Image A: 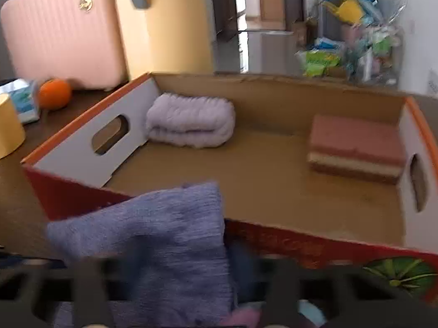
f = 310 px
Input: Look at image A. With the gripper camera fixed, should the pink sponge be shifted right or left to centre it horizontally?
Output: left
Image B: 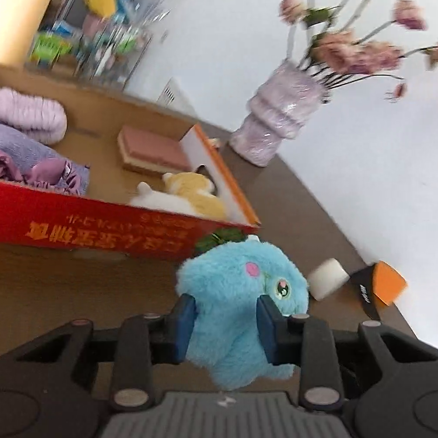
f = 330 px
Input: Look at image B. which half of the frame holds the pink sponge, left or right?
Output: left
